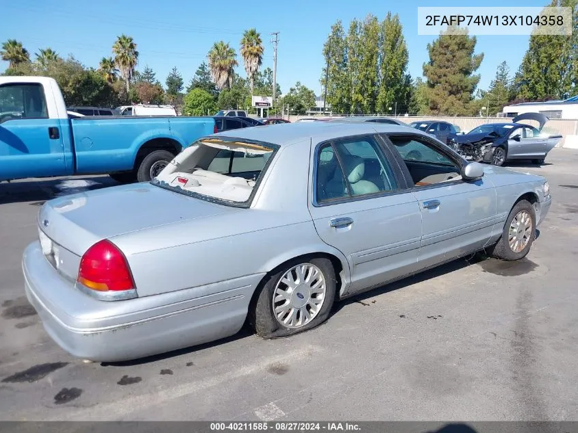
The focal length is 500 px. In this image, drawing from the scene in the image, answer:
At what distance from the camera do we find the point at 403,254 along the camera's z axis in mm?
4212

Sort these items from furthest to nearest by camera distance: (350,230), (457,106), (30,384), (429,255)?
(457,106) > (429,255) > (350,230) > (30,384)

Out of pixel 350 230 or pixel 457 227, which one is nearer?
pixel 350 230

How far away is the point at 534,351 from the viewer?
11.8 feet

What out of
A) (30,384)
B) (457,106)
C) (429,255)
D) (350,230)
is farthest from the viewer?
(457,106)

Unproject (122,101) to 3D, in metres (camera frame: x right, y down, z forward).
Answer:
(-15.67, -10.81, 46.68)

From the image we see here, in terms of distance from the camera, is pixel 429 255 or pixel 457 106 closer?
pixel 429 255

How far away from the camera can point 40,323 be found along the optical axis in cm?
393

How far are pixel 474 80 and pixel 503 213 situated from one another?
174ft

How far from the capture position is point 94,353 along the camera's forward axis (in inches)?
112

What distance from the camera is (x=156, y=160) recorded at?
9022 mm

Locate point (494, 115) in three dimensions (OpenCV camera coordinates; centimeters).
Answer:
(2304, -1134, 5561)

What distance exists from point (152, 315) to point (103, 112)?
26570 millimetres

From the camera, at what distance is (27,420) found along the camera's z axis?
274 cm

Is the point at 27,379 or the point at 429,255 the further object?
the point at 429,255

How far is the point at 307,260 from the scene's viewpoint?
3611mm

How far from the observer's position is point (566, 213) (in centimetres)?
858

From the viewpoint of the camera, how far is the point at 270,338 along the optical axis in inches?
143

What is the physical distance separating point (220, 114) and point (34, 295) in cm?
3268

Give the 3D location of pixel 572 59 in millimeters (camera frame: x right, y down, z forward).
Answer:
(25301, -14009, 44392)

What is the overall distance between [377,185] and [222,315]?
5.69 feet

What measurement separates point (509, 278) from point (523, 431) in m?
2.67

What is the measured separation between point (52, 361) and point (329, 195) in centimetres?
227
